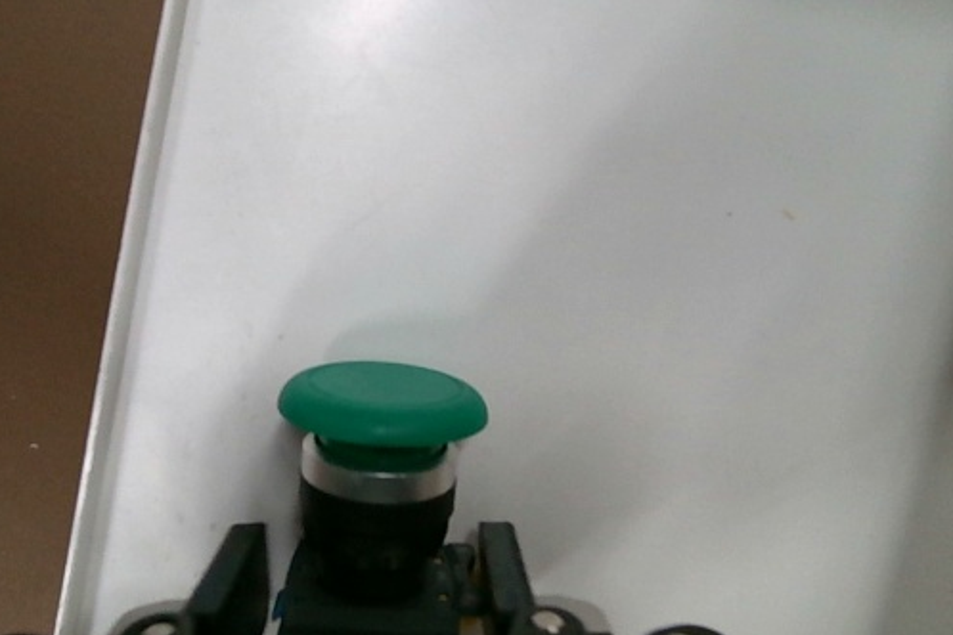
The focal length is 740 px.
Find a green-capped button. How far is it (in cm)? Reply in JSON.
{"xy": [362, 402], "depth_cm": 12.8}
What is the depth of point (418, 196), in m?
0.152
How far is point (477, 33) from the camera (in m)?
0.150
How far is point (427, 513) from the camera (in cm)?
13.0
